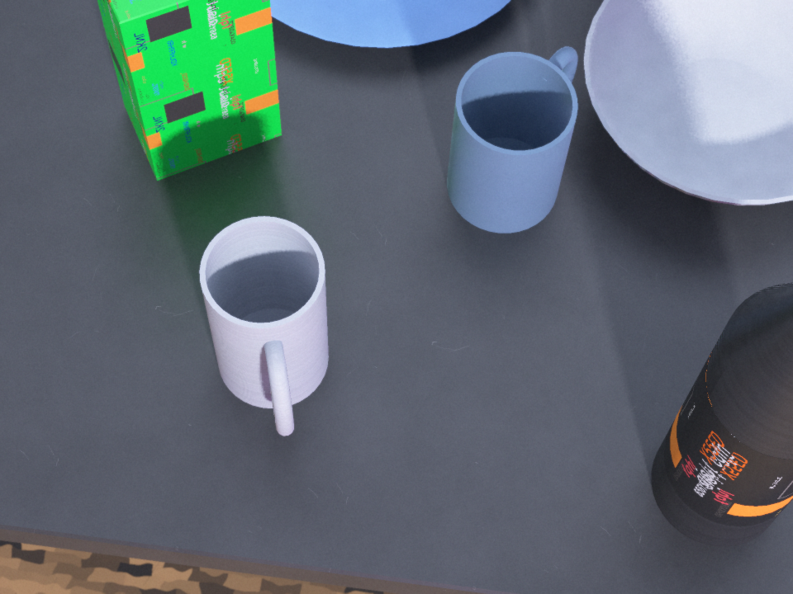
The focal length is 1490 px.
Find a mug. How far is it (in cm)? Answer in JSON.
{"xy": [267, 289], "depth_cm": 87.5}
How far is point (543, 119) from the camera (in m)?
0.92
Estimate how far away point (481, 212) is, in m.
0.91
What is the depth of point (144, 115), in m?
0.87
